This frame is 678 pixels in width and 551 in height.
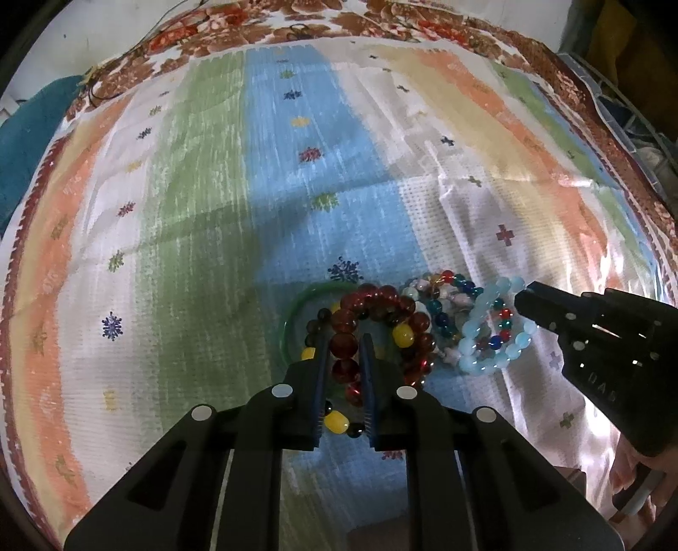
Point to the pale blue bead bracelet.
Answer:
(487, 335)

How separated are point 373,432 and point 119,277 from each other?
0.21 meters

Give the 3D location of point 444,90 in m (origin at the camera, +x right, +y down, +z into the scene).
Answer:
(0.146, -0.274, 0.282)

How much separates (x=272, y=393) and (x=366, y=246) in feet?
0.41

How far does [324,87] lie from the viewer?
9.92 inches

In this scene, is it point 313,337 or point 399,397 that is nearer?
point 399,397

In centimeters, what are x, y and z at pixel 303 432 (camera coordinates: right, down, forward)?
(-1.2, 4.4, 6.5)

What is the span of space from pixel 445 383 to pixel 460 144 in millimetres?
231

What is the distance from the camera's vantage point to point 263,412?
6.8cm

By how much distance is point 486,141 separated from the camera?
0.24 metres

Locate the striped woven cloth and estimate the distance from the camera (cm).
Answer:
(204,221), 18.0 cm

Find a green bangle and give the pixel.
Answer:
(297, 310)

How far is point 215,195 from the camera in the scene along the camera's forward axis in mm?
188

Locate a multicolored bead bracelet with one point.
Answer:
(445, 293)

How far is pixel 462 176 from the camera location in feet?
0.69

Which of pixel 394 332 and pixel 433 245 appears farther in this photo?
pixel 433 245

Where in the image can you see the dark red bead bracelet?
[373, 310]

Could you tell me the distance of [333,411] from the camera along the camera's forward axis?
0.13 metres

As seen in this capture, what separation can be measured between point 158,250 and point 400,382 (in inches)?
7.64

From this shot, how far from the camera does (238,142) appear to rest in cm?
21.1

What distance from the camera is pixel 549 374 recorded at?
0.15 metres

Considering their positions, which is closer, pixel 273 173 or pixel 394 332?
pixel 394 332
